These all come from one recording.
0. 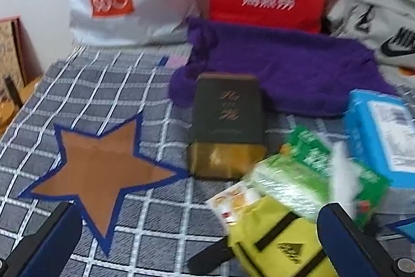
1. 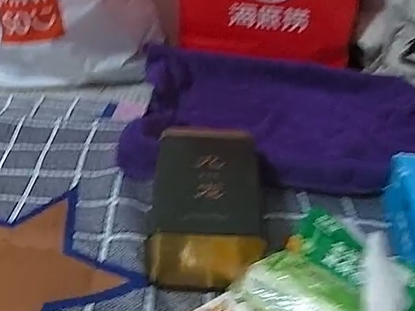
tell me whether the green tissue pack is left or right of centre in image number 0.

Right.

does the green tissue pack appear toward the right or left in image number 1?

Right.

